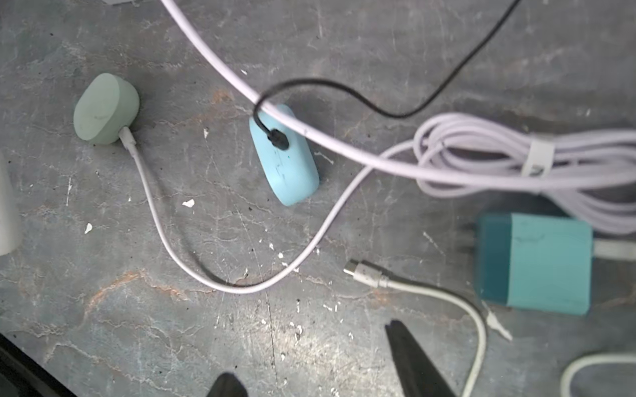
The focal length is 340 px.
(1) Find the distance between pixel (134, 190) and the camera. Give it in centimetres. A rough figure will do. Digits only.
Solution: 28
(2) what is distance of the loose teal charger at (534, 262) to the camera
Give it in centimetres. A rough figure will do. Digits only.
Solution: 17
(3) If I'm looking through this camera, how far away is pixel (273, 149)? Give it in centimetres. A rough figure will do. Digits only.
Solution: 21
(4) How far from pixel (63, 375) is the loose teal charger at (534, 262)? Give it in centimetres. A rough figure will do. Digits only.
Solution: 35
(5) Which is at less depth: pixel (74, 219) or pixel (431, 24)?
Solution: pixel (431, 24)
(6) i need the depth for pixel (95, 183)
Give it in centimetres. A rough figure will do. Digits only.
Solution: 30
